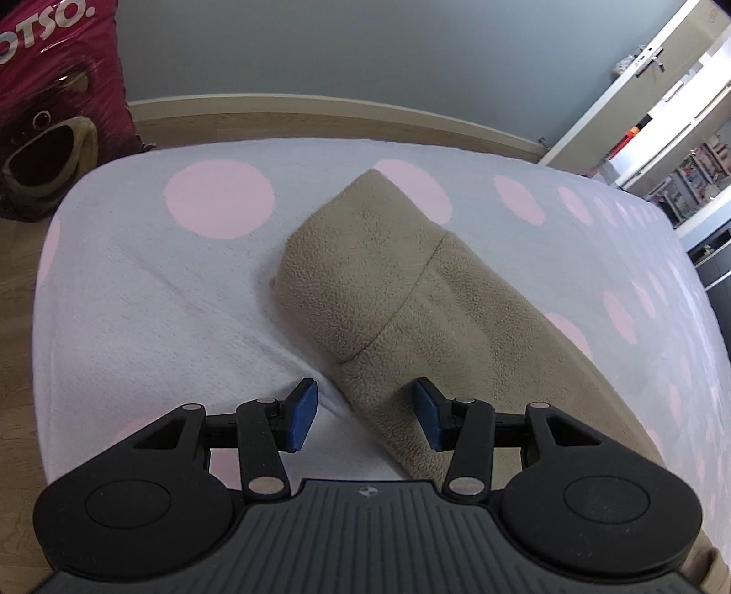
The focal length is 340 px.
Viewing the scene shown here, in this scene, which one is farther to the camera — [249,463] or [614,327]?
[614,327]

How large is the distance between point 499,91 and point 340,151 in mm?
1300

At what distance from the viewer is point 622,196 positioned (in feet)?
2.08

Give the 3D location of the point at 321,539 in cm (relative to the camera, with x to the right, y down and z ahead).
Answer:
(-0.8, 4.0, 4.7)

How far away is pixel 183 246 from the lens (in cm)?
16.5

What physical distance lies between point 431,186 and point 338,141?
0.09m

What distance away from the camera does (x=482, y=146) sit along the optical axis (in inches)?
53.73

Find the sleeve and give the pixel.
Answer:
[411, 302]

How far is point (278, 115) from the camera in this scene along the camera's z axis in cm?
95.4

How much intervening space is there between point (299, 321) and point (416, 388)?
2.52 inches

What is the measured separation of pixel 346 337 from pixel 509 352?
101mm

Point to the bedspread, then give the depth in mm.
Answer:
(151, 293), 147 mm

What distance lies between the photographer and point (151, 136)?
0.75m

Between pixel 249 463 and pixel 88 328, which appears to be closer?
pixel 249 463

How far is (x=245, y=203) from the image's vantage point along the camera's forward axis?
0.19 m

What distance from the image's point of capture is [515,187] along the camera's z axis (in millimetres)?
339

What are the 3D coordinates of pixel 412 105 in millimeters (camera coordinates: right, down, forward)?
(169, -756, 1122)

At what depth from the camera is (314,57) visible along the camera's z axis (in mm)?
827

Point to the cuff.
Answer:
(361, 256)

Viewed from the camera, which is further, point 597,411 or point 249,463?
point 597,411
